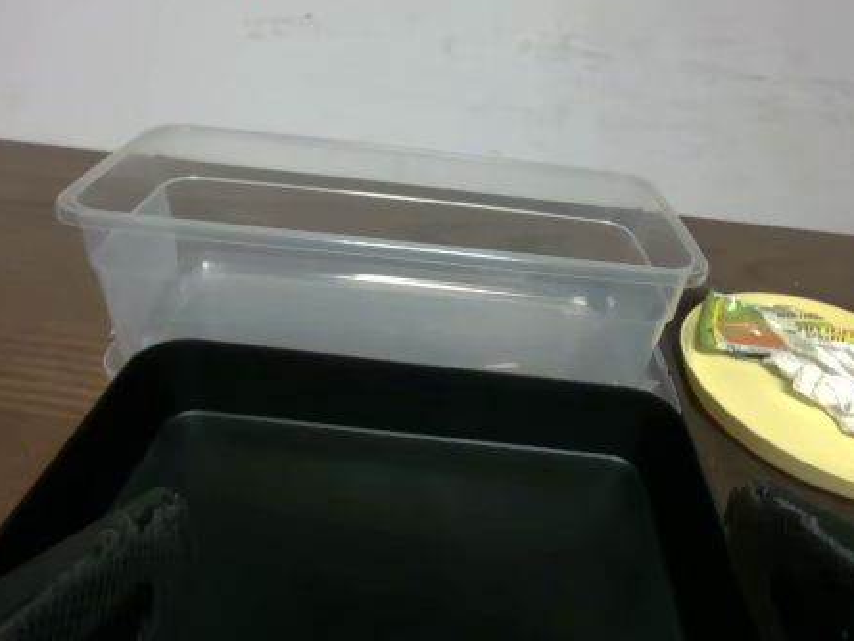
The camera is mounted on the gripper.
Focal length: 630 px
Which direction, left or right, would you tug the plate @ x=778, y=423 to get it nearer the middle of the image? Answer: left
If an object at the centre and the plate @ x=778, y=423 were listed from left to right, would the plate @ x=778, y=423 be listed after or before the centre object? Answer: after
